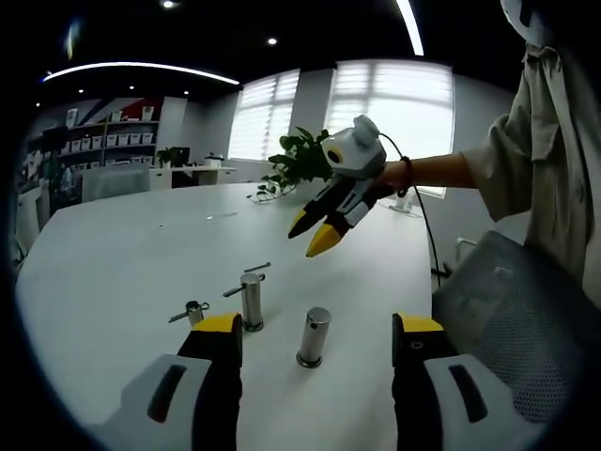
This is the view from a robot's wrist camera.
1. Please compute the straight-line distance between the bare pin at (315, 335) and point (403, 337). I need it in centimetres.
Roughly 8.6 centimetres
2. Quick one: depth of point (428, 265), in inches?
Roughly 17.0 inches
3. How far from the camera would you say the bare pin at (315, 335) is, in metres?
Roughly 0.145 metres
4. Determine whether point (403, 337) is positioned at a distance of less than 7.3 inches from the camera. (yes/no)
Yes
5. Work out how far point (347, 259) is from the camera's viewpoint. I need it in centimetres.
Roughly 40.9 centimetres
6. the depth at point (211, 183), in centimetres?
Roughly 299.6 centimetres
